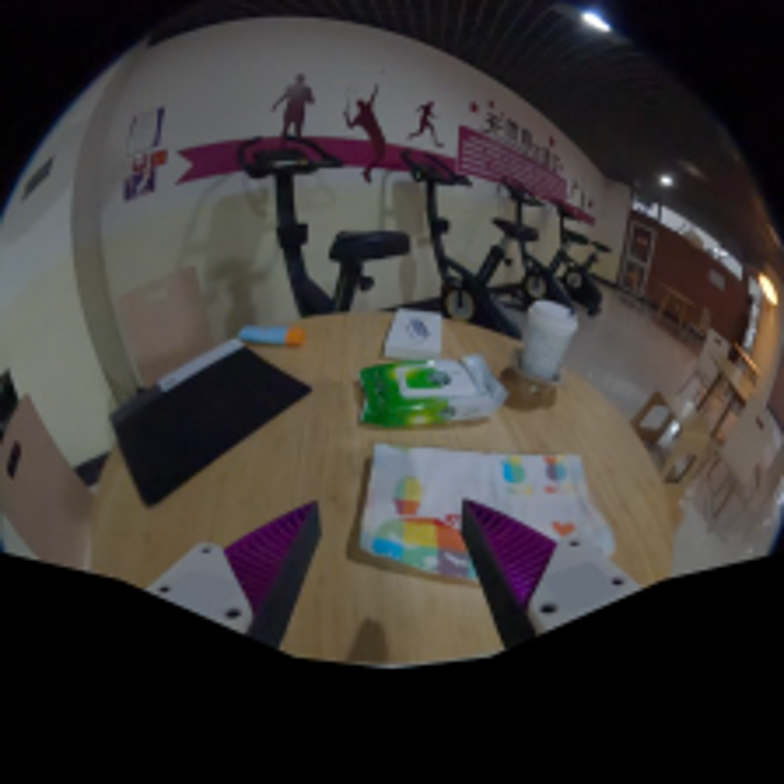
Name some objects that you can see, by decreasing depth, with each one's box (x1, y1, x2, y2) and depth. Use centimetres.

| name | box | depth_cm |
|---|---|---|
| black exercise bike | [550, 203, 609, 315] | 349.7 |
| black exercise bike | [494, 178, 574, 312] | 273.1 |
| black exercise bike | [402, 150, 522, 340] | 200.5 |
| wooden chair | [116, 266, 217, 385] | 96.5 |
| black exercise bike | [238, 136, 410, 318] | 90.6 |
| white card box | [385, 308, 441, 360] | 60.7 |
| white cup | [522, 301, 578, 382] | 44.0 |
| green wet wipes pack | [360, 354, 508, 427] | 43.9 |
| black clipboard | [112, 340, 312, 504] | 37.7 |
| colorful printed cloth | [360, 444, 616, 581] | 31.9 |

